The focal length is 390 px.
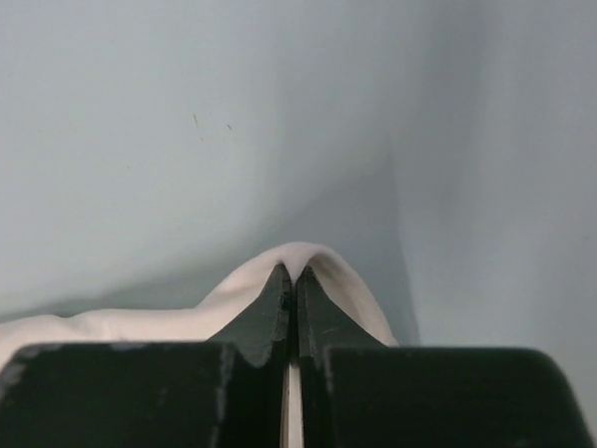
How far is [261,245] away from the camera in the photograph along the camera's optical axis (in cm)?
20.0

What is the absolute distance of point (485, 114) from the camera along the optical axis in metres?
0.147

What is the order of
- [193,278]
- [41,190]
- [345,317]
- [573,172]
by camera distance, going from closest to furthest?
[345,317] < [573,172] < [193,278] < [41,190]

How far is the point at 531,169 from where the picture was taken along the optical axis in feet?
0.479

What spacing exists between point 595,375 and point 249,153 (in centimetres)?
17.5

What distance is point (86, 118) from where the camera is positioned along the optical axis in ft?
0.754

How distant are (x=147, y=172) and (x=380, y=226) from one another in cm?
13.2

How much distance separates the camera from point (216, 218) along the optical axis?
0.679ft

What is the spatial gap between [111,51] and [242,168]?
0.328 feet

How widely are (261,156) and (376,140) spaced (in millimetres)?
55

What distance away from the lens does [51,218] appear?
0.266 metres

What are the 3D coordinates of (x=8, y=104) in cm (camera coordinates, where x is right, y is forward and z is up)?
(-19.1, 25.6, 7.9)

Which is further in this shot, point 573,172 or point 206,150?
point 206,150

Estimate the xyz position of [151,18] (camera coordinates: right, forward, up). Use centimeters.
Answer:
(-7.3, 19.5, 10.3)

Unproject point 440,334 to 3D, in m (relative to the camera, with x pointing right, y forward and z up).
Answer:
(0.064, 0.176, -0.050)

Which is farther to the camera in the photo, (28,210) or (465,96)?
(28,210)

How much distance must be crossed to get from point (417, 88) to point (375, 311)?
98mm

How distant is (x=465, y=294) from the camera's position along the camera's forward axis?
166 millimetres

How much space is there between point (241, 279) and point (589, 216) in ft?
0.487

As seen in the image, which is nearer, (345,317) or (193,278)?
(345,317)

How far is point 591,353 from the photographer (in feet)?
0.502

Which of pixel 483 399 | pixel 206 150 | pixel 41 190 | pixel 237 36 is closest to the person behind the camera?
pixel 483 399

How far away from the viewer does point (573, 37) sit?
5.16 inches
